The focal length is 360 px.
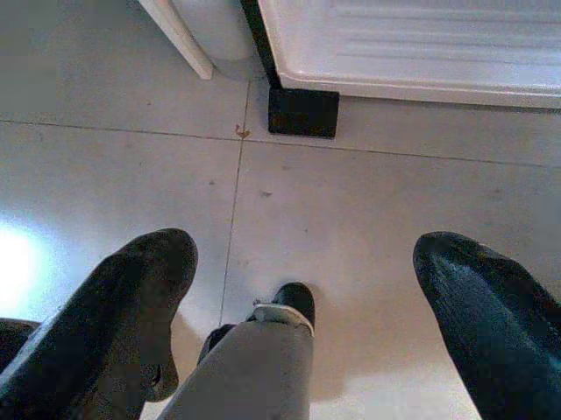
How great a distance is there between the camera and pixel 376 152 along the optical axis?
22.49 inches

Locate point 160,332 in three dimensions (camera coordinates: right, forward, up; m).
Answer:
(-0.027, 0.081, -0.029)

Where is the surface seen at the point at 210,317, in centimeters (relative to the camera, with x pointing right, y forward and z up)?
(-11.8, 59.2, -18.7)

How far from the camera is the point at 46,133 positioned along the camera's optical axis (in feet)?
2.147

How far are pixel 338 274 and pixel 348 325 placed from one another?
8.2 centimetres

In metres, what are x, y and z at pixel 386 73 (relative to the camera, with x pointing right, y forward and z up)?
(0.144, 0.485, 0.183)

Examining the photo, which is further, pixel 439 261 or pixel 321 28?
pixel 321 28

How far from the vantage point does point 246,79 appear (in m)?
0.601

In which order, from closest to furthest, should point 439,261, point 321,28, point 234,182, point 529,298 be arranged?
1. point 529,298
2. point 439,261
3. point 321,28
4. point 234,182

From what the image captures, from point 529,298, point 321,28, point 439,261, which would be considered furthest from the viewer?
point 321,28

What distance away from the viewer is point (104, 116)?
0.635 m

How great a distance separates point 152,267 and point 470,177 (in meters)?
0.582

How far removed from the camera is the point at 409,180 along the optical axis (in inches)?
22.22

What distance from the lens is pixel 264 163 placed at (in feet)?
1.946

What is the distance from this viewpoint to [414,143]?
0.564 meters

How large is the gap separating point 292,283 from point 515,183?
383mm

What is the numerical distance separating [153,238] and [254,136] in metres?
0.525

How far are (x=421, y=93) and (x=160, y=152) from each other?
43.0 centimetres

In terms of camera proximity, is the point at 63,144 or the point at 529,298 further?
the point at 63,144

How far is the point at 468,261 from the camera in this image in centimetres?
7.6

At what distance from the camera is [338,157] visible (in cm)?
57.8

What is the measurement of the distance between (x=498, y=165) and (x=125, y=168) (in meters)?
0.618

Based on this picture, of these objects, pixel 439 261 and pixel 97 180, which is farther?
pixel 97 180
